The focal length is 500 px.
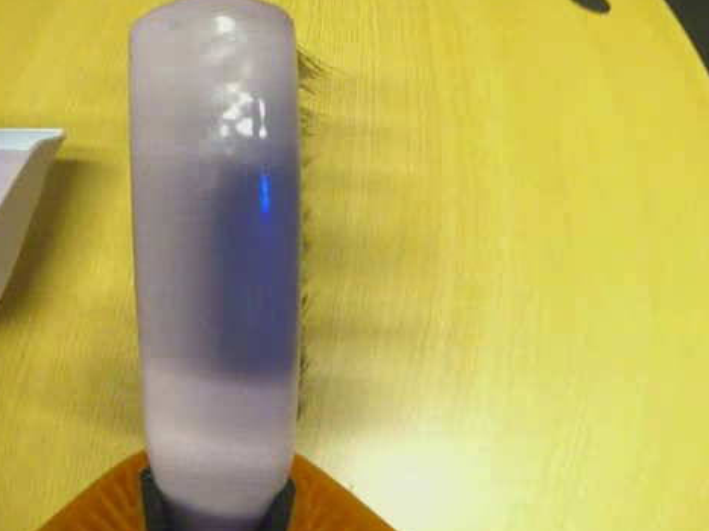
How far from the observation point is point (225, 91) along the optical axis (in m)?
0.091

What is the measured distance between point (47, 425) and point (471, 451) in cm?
23.4

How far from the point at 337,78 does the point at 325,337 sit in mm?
193

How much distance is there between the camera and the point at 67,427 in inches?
8.46

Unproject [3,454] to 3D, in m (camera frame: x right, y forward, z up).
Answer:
(-0.189, 0.203, -0.128)

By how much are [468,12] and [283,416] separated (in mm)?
379

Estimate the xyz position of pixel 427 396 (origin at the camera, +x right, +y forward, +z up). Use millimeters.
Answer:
(42, 251, -78)

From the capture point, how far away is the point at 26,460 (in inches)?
8.07

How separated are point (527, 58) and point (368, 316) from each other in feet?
0.859

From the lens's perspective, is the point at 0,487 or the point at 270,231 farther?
the point at 0,487

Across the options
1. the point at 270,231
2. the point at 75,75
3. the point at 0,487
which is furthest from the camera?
the point at 75,75

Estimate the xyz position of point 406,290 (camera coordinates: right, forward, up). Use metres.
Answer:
(0.029, 0.265, -0.015)

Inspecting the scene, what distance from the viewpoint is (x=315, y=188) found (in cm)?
27.6

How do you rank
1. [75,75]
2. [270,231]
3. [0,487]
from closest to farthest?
1. [270,231]
2. [0,487]
3. [75,75]

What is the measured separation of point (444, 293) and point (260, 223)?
0.186 meters

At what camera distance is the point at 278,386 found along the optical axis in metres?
0.106

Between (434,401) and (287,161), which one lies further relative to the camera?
(434,401)

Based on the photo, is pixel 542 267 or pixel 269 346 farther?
pixel 542 267

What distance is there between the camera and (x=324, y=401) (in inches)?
9.53

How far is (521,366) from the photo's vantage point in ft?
0.857

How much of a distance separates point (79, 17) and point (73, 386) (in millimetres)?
327

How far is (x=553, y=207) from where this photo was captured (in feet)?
0.970

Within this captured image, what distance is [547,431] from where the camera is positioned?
0.253 meters
